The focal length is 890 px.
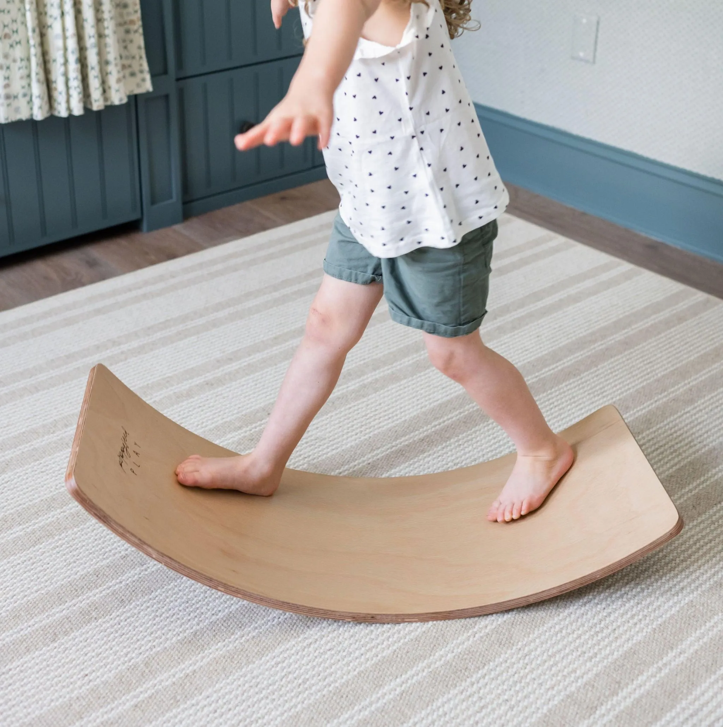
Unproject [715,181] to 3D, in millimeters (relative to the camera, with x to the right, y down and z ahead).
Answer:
(833, -429, 2098)

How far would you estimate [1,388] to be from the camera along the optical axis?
5.03 ft

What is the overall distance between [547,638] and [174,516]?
1.54 ft

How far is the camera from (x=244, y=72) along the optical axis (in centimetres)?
225

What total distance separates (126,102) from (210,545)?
1.31m

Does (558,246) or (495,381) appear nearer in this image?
(495,381)

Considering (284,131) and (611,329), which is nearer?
(284,131)

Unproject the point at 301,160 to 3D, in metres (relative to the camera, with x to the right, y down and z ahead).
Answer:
(-0.17, -0.57, 2.49)

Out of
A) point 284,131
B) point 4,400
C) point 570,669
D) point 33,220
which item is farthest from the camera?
point 33,220

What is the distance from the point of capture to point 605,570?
106 centimetres

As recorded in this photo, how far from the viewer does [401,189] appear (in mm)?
951

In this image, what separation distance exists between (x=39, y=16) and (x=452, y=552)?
1.37 m

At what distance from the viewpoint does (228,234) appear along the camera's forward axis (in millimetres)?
2213

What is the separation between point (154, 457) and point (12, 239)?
1.05 meters

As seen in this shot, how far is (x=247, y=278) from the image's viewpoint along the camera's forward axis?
195 centimetres

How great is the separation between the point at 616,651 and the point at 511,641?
12cm

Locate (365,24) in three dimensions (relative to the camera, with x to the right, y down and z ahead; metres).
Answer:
(0.00, -0.33, 0.86)

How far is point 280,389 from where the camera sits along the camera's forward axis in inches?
46.5

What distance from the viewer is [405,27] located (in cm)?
88

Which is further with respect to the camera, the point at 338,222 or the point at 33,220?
the point at 33,220

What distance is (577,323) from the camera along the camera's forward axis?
1.78 metres

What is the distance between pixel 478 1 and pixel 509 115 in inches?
13.1

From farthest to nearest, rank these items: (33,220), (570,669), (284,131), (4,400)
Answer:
(33,220) > (4,400) > (570,669) > (284,131)
